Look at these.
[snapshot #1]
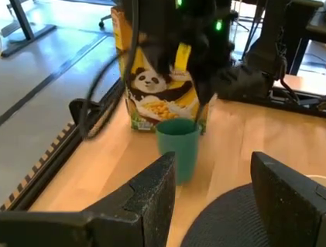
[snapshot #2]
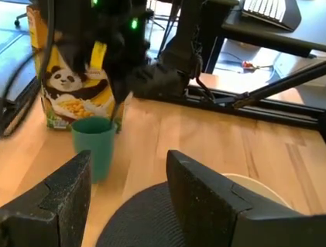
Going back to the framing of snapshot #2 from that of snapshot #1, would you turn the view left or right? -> right
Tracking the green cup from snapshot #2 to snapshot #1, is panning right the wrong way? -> no
